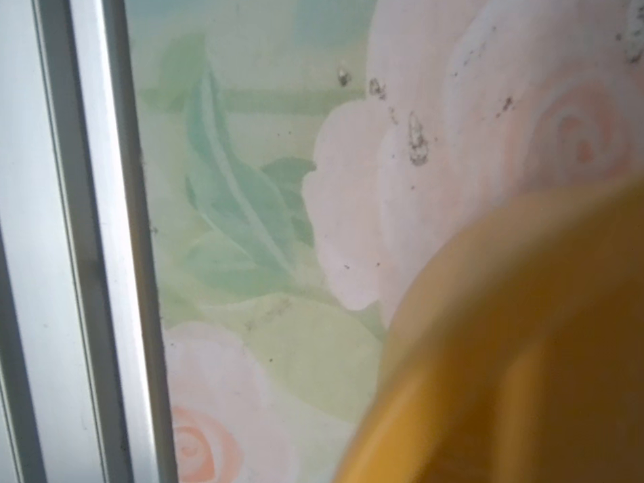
- closer one? the point at (x=491, y=111) / the point at (x=5, y=303)
- The point at (x=491, y=111).
- Judge whether the point at (x=138, y=334) lies more than 3 inches away from the camera. (yes/no)
- Yes.
- I'm trying to tell which is farther from the camera, the point at (x=600, y=72) or the point at (x=74, y=452).
- The point at (x=74, y=452).
- Camera distance of the point at (x=13, y=179), in inches?
- Approximately 5 inches.
- Work out how far the point at (x=130, y=7) is from the camera's viewpoint. In inches, please.
- Approximately 5 inches.
- What is the direct line distance between the point at (x=600, y=72) and the point at (x=138, y=334), in inches?
- Approximately 5 inches.
